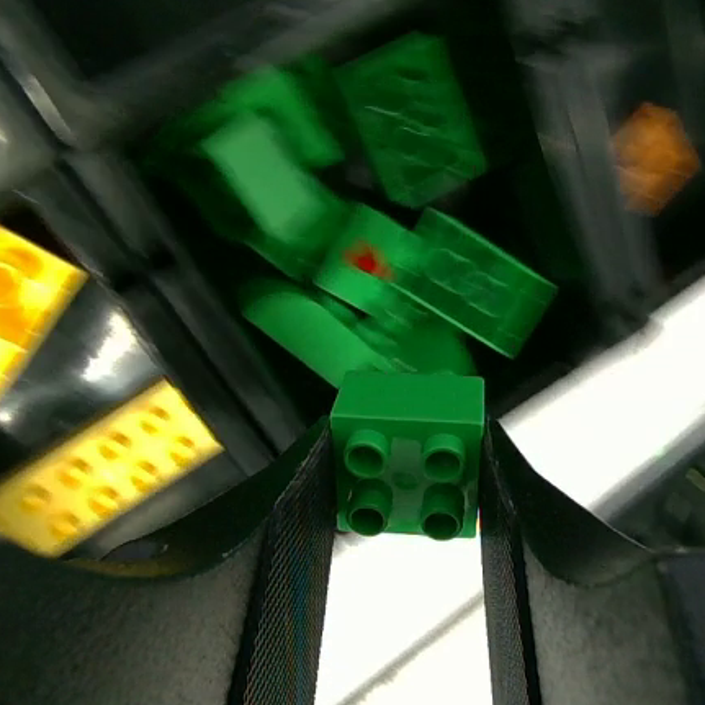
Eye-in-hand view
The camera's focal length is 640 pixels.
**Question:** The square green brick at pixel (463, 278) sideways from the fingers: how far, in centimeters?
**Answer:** From here, 1.5 cm to the right.

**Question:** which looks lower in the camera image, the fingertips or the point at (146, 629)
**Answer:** The point at (146, 629) is lower in the camera image.

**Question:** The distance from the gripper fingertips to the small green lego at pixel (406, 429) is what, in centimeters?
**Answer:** Close to 2.1 cm.

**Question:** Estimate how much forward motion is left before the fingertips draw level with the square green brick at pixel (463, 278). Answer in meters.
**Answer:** About 0.083 m.

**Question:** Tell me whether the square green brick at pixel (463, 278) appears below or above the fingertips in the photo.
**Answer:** In the photo, the square green brick at pixel (463, 278) is above the fingertips.

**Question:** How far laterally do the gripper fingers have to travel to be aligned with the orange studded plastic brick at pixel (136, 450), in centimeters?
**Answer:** Just about 9.9 cm to the left.

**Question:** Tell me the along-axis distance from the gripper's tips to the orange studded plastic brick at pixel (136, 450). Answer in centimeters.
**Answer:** About 3.3 cm, forward only.

